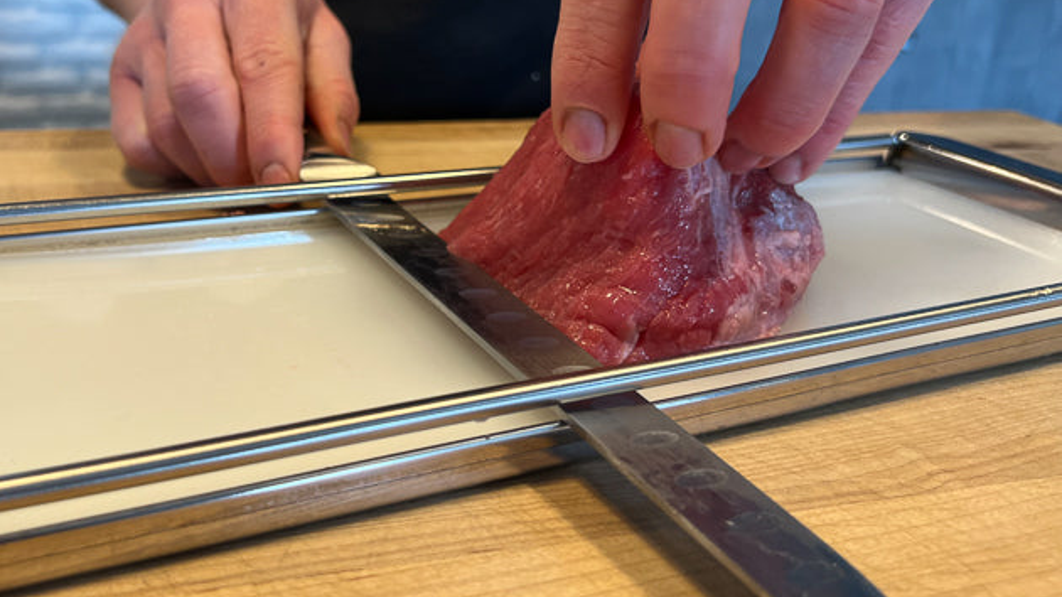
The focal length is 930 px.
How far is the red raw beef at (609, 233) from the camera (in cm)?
28.1
